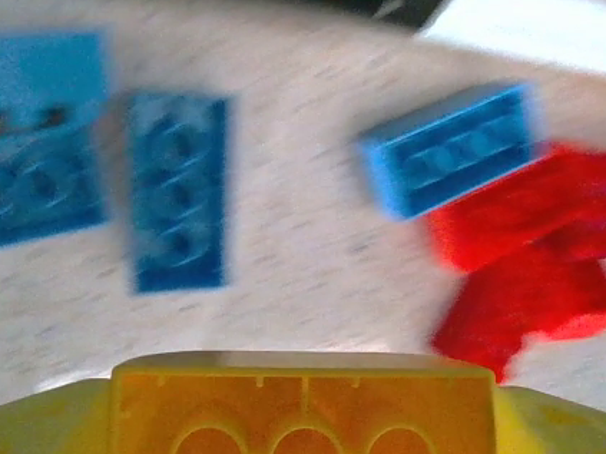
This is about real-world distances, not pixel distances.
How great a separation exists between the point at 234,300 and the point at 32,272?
72 millimetres

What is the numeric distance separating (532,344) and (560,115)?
11.1cm

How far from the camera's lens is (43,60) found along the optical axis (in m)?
0.14

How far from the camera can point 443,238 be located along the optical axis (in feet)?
0.72

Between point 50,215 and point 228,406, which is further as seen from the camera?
point 50,215

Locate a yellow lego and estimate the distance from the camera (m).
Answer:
[300,400], 0.084 m

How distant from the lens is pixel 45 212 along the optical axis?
16.3 cm

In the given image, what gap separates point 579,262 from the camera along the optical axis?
24.7 cm

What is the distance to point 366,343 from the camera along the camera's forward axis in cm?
24.1

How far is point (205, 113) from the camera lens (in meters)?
0.17

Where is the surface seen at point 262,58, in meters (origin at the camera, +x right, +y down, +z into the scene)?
(-0.014, -0.059, 0.194)

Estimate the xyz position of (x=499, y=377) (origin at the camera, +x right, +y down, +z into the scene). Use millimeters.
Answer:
(85, 65, 244)

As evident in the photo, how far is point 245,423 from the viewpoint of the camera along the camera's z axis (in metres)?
0.08

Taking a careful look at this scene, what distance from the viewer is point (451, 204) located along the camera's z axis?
21.1cm

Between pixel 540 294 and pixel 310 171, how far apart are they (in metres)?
0.11

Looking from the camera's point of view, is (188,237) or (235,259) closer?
(188,237)

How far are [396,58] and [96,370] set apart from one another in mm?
161

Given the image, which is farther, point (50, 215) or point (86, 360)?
point (86, 360)
